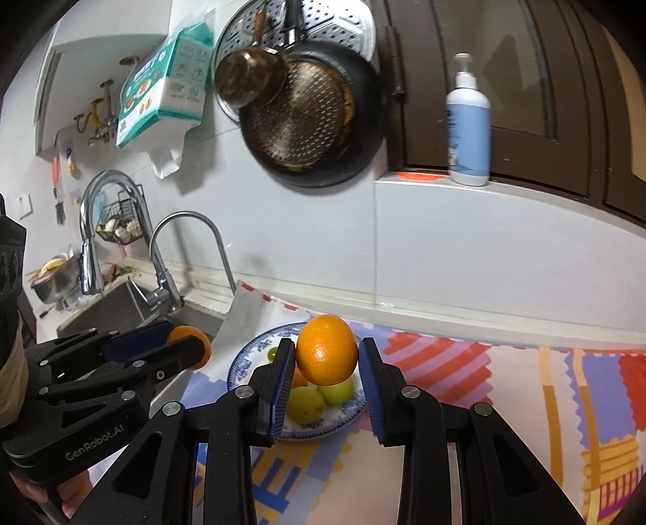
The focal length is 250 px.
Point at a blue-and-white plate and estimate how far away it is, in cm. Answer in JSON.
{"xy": [252, 356], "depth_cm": 37.5}
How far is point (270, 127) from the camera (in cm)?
28.6
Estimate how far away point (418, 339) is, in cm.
37.7
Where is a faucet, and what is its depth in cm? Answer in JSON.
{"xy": [169, 288], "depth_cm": 53.2}
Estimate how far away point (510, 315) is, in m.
0.317
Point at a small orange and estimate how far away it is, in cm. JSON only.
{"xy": [326, 345], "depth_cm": 11.4}
